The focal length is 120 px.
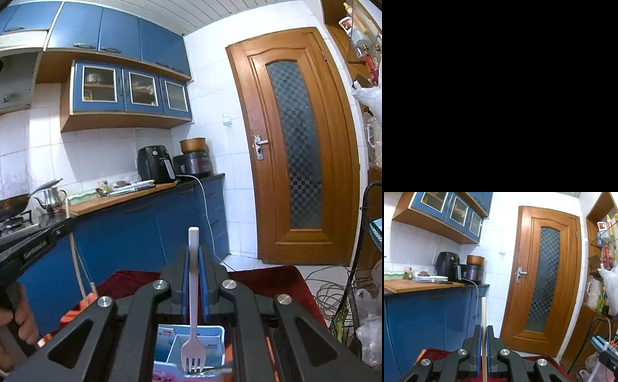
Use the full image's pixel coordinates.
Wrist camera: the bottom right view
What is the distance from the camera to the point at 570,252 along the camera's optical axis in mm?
1246

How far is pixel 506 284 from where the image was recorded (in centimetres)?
148.6

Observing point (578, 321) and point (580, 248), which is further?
point (580, 248)

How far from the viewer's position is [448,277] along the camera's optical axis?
1035 millimetres

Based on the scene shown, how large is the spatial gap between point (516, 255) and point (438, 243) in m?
0.919

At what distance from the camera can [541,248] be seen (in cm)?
130.9

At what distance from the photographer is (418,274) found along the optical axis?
0.777 m

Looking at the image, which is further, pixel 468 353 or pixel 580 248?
pixel 580 248

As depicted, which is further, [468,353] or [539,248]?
[539,248]

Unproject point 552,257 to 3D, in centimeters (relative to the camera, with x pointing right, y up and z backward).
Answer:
(62.5, 36.0, -129.8)

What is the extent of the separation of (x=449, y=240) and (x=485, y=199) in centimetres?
77.2

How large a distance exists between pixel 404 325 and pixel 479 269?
3.376ft

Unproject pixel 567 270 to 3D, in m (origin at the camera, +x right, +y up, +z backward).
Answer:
(0.801, 0.215, -1.266)

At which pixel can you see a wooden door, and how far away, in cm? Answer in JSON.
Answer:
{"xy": [543, 281], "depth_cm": 133.0}

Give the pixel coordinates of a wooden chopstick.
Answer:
(484, 358)

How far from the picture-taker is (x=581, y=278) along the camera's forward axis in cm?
123.6

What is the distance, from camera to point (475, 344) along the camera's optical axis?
85 millimetres

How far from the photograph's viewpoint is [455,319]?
0.945 meters

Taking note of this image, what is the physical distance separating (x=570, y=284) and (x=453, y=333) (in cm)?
137.9
